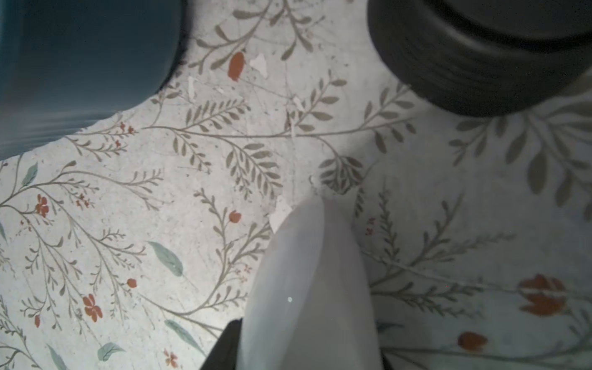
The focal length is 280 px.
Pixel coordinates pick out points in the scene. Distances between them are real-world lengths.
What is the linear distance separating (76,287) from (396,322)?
0.667ft

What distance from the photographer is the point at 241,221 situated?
4.95 inches

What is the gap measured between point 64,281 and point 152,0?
0.19 metres

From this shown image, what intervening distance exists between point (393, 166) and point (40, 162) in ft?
0.73

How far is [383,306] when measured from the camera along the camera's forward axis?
0.341 ft

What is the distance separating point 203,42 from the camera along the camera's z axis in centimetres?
12.0

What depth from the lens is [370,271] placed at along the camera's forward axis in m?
0.10

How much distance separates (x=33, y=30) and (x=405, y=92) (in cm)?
10.5

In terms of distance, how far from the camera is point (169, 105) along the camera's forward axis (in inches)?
5.26

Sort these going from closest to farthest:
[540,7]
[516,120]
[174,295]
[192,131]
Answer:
1. [540,7]
2. [516,120]
3. [192,131]
4. [174,295]

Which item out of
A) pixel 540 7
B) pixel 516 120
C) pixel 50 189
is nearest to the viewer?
pixel 540 7

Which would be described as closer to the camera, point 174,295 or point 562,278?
point 562,278

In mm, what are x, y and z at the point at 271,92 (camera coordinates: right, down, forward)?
(-10, -34, 110)

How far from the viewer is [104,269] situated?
0.17m

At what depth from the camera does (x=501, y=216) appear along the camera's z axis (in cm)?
8.4

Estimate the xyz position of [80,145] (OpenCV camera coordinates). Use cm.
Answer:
(-12.7, -2.2, 16.7)

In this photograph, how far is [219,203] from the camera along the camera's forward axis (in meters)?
0.13

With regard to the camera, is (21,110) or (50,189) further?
(50,189)

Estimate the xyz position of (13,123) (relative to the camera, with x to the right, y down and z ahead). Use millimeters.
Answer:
(-96, -20, 96)

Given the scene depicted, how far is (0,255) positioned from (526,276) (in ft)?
1.12

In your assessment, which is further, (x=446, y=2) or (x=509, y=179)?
(x=509, y=179)

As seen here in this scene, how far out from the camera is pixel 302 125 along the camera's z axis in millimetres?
107

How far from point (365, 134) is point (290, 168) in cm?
3.2
